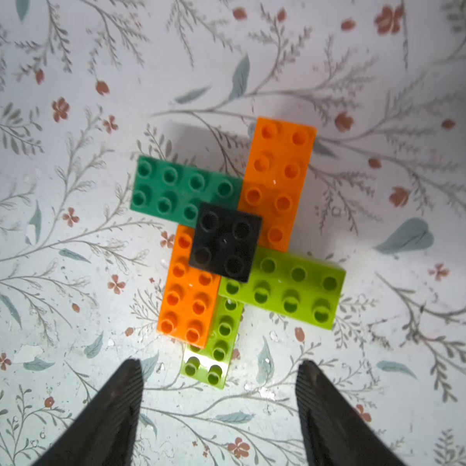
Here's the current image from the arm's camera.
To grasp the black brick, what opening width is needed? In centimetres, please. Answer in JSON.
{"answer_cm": 3.1}
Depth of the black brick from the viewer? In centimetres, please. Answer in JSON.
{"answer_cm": 12.8}
